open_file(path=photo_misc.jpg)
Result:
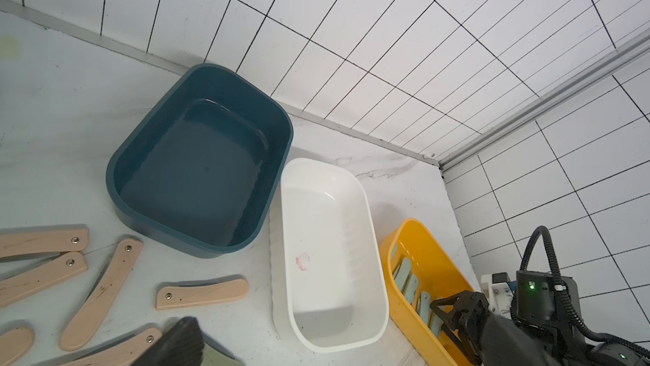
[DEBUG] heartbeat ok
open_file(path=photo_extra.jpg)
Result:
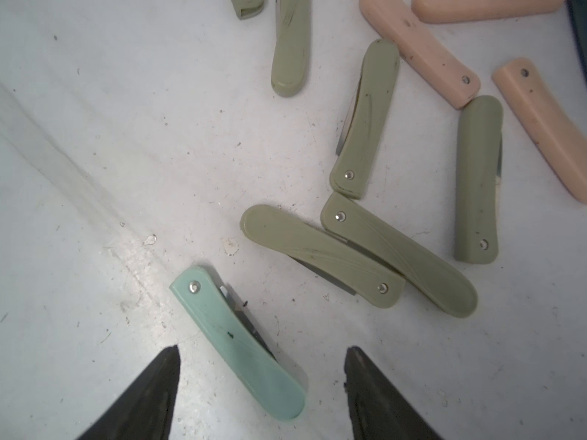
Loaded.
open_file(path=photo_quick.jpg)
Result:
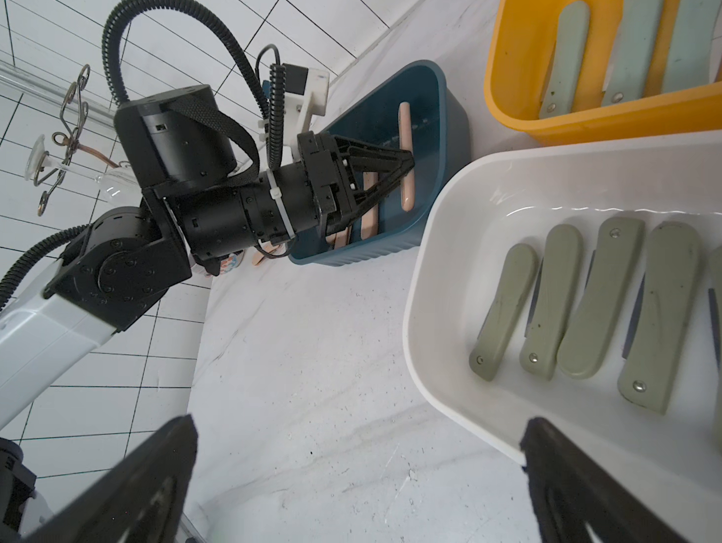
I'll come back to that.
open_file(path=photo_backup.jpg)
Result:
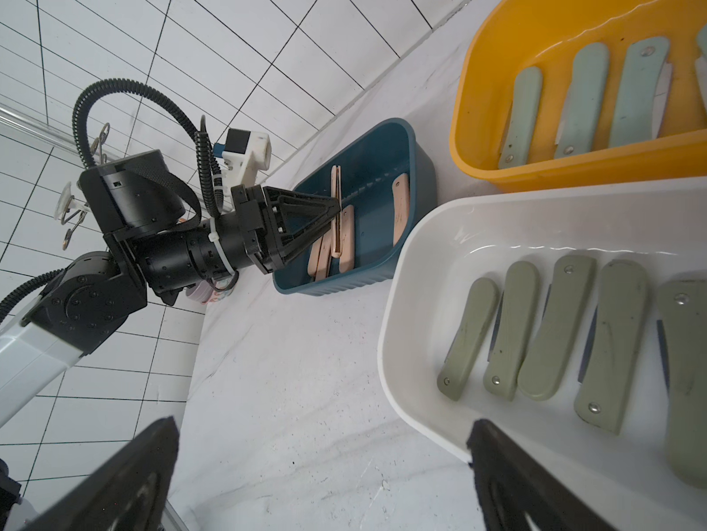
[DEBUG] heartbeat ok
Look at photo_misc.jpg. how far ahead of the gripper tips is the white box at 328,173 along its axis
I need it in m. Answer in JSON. {"answer_m": 0.36}
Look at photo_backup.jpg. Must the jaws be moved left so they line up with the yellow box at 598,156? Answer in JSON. {"answer": false}
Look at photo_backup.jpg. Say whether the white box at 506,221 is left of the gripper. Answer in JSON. {"answer": false}
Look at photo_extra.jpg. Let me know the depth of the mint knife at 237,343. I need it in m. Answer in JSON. {"answer_m": 0.14}
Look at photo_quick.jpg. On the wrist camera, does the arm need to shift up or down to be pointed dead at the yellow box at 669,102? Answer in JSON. {"answer": "up"}
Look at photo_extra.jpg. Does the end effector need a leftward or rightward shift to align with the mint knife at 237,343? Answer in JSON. {"answer": "left"}
